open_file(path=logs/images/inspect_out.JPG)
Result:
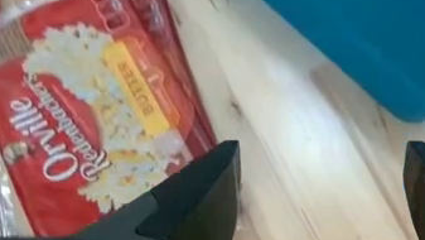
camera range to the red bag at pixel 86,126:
241 millimetres
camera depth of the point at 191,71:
268 millimetres
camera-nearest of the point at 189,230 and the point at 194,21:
The point at 189,230
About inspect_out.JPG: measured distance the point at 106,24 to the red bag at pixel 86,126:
63 millimetres
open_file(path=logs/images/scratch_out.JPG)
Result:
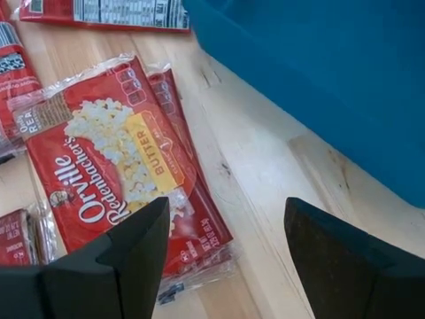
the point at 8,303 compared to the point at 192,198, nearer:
The point at 8,303
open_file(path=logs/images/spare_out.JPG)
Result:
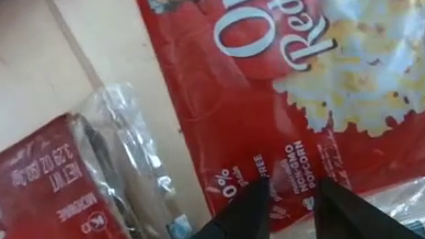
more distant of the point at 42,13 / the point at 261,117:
The point at 42,13
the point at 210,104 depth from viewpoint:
113 millimetres
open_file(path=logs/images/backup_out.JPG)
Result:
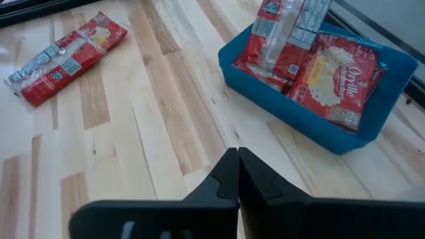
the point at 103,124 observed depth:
378 millimetres
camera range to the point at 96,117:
387 millimetres
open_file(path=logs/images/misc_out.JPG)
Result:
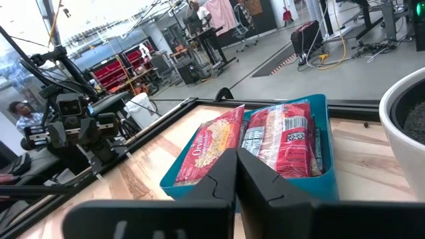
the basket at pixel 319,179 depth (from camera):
227 millimetres
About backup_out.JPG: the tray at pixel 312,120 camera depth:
297 millimetres
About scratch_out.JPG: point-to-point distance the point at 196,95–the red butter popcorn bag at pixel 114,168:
97 millimetres
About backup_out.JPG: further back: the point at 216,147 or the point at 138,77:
The point at 138,77
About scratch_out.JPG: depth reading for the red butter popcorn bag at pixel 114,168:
199 millimetres
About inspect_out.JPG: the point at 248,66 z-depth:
269 millimetres
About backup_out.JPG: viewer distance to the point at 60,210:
305 millimetres
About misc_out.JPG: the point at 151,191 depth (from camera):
490 millimetres
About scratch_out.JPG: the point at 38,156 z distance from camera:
198 millimetres
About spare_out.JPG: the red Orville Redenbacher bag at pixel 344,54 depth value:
107 millimetres
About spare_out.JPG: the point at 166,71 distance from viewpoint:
116 millimetres
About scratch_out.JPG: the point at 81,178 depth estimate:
196 millimetres
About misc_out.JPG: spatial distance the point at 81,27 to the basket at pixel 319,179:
5353 millimetres
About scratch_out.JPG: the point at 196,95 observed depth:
247 millimetres
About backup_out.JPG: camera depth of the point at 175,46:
477 millimetres
